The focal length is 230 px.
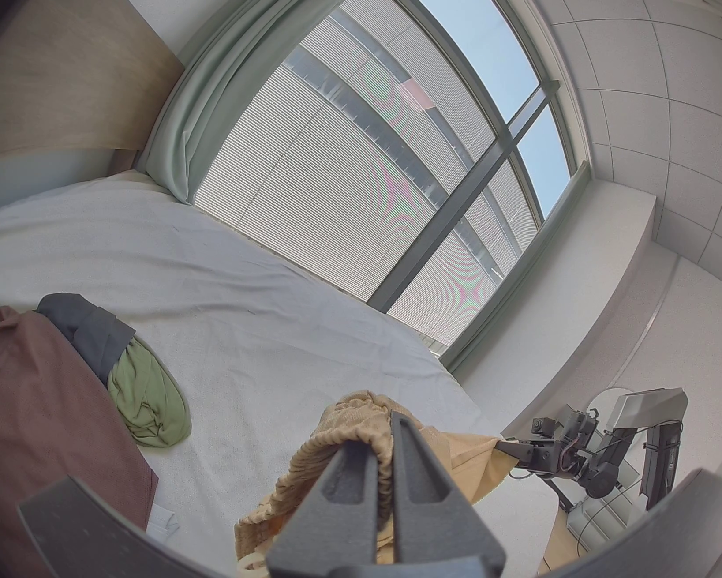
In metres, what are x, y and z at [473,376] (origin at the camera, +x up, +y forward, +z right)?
(-0.819, 1.896, 1.048)

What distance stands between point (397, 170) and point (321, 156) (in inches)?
18.41

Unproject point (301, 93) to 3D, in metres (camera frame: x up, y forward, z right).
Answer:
(0.937, 0.892, -0.302)

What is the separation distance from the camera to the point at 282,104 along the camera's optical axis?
0.888 meters

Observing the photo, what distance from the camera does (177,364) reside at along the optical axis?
30.4 centimetres

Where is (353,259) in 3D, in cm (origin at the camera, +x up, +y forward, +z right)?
(19.2, 146.8, -4.6)

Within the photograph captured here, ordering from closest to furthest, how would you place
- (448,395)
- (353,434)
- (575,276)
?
(353,434)
(448,395)
(575,276)

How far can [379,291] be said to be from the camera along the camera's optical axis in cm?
163.2

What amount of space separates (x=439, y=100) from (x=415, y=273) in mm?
1155

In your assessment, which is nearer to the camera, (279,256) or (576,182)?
(279,256)

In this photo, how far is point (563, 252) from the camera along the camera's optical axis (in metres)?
1.703

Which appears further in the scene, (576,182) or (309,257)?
(576,182)

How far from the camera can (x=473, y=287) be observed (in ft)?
6.192

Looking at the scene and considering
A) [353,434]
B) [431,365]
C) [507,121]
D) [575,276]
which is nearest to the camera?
[353,434]

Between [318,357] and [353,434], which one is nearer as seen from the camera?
[353,434]

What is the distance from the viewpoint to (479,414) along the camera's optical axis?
1.004m

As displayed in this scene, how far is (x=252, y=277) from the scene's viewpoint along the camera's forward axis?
2.443 ft

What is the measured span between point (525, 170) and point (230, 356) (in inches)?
90.40

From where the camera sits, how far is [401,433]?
7.0cm

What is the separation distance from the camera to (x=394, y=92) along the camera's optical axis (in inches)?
40.96

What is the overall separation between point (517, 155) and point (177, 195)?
221.8 centimetres

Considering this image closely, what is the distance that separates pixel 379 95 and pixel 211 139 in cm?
87.0

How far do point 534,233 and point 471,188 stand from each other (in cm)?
117.4
